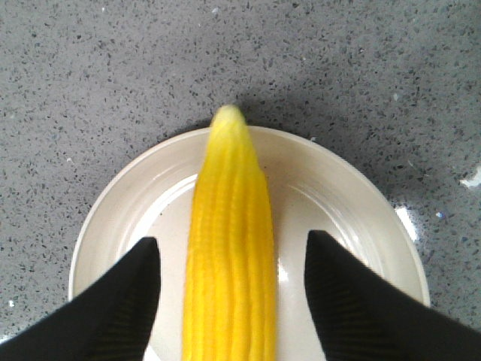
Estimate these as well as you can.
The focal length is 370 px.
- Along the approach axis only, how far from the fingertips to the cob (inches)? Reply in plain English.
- Around 1.3 inches forward.
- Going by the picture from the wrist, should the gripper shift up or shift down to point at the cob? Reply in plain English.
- Nudge it down.
